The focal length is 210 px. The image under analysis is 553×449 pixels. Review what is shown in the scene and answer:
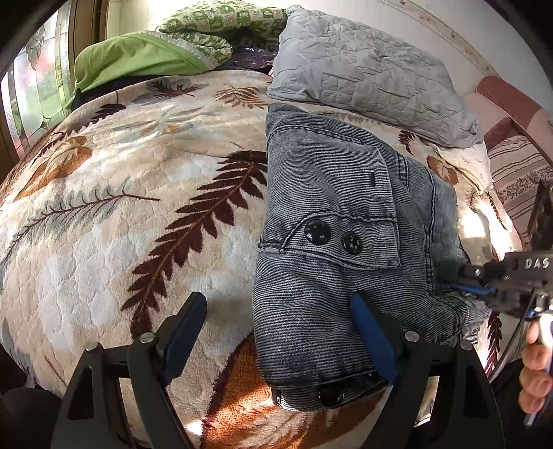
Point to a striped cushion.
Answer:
(518, 172)

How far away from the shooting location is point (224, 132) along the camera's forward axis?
252 millimetres

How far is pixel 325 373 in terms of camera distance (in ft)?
0.26

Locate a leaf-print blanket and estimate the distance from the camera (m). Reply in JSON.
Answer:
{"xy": [138, 213], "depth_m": 0.147}

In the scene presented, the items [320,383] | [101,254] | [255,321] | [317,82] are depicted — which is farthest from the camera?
[317,82]

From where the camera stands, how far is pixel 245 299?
5.05 inches

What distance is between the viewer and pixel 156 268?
126 millimetres

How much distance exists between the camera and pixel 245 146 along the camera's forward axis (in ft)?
0.77

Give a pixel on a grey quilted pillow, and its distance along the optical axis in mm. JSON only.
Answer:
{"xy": [366, 76], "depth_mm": 346}

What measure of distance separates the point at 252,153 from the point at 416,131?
48.8 cm

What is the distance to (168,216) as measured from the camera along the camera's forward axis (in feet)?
0.50

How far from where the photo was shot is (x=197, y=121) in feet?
0.84

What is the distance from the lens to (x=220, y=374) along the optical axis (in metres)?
0.10

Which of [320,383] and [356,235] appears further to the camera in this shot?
[356,235]

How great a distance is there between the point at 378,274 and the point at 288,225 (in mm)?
61

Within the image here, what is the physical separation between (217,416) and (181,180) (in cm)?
19.0

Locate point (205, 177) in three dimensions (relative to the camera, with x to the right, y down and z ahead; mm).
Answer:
(-66, -58, 188)

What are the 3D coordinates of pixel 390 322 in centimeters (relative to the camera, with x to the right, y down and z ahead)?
(5.0, 3.7, 7.7)

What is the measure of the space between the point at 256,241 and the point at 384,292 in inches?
3.77

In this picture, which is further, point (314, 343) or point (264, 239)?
point (264, 239)
